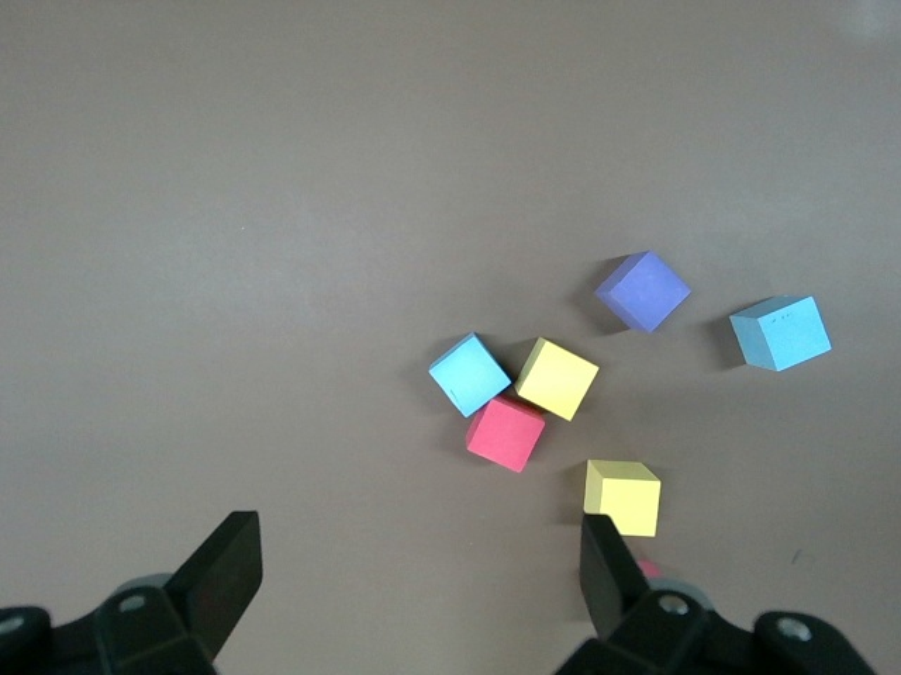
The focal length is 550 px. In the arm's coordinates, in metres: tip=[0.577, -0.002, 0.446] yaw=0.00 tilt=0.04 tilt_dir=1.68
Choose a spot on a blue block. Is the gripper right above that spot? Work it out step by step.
Blue block: pixel (468, 371)
Spot straight below the gripper: (447, 386)
Error right in the picture ≈ 0.021 m
Error up in the picture ≈ 0.015 m
Picture right, in the arm's axes = (cos(yaw), sin(yaw)) = (cos(0.00), sin(0.00)) = (1.000, 0.000)
Picture up, in the arm's axes = (-sin(yaw), cos(yaw)) = (0.000, 1.000)
Move = error right * picture right + error up * picture up = 0.021 * (1.000, 0.000) + 0.015 * (0.000, 1.000) = (0.021, 0.015) m
Target = tip + move = (0.577, -0.002) + (0.021, 0.015) = (0.598, 0.013) m
Length of the move = sqrt(0.021^2 + 0.015^2) = 0.026 m
Lined up (within 0.02 m)? 0.026 >= 0.02, so no
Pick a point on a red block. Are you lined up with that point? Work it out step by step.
Red block: pixel (504, 429)
Spot straight below the gripper: (447, 386)
Error right in the picture ≈ 0.058 m
Error up in the picture ≈ -0.046 m
Picture right, in the arm's axes = (cos(yaw), sin(yaw)) = (cos(0.00), sin(0.00)) = (1.000, 0.000)
Picture up, in the arm's axes = (-sin(yaw), cos(yaw)) = (0.000, 1.000)
Move = error right * picture right + error up * picture up = 0.058 * (1.000, 0.000) + (-0.046) * (0.000, 1.000) = (0.058, -0.046) m
Target = tip + move = (0.577, -0.002) + (0.058, -0.046) = (0.635, -0.048) m
Length of the move = sqrt(0.058^2 + (-0.046)^2) = 0.074 m
Lined up (within 0.02 m)? 0.074 >= 0.02, so no
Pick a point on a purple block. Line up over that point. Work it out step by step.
Purple block: pixel (642, 291)
Spot straight below the gripper: (447, 386)
Error right in the picture ≈ 0.198 m
Error up in the picture ≈ 0.092 m
Picture right, in the arm's axes = (cos(yaw), sin(yaw)) = (cos(0.00), sin(0.00)) = (1.000, 0.000)
Picture up, in the arm's axes = (-sin(yaw), cos(yaw)) = (0.000, 1.000)
Move = error right * picture right + error up * picture up = 0.198 * (1.000, 0.000) + 0.092 * (0.000, 1.000) = (0.198, 0.092) m
Target = tip + move = (0.577, -0.002) + (0.198, 0.092) = (0.775, 0.090) m
Length of the move = sqrt(0.198^2 + 0.092^2) = 0.218 m
Already lined up (within 0.02 m)? 0.218 >= 0.02, so no
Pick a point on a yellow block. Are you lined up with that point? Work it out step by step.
Yellow block: pixel (555, 378)
Spot straight below the gripper: (447, 386)
Error right in the picture ≈ 0.110 m
Error up in the picture ≈ 0.006 m
Picture right, in the arm's axes = (cos(yaw), sin(yaw)) = (cos(0.00), sin(0.00)) = (1.000, 0.000)
Picture up, in the arm's axes = (-sin(yaw), cos(yaw)) = (0.000, 1.000)
Move = error right * picture right + error up * picture up = 0.110 * (1.000, 0.000) + 0.006 * (0.000, 1.000) = (0.110, 0.006) m
Target = tip + move = (0.577, -0.002) + (0.110, 0.006) = (0.687, 0.004) m
Length of the move = sqrt(0.110^2 + 0.006^2) = 0.110 m
Lined up (within 0.02 m)? 0.110 >= 0.02, so no
